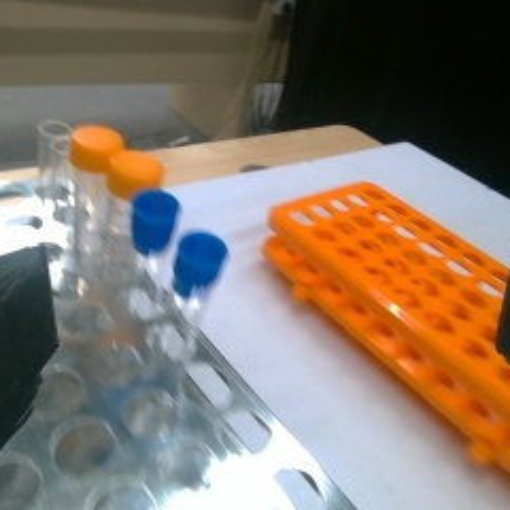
Q: What length does the blue cap at (156,207) have?
A: 21 millimetres
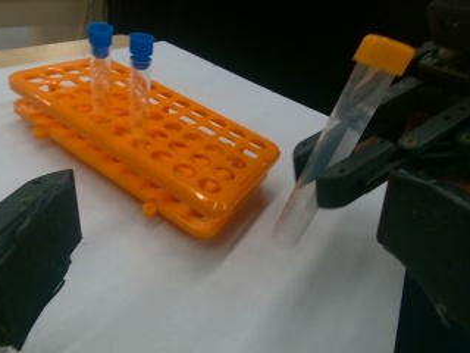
Q: What length does the orange cap at (382,53) have?
A: 20 millimetres
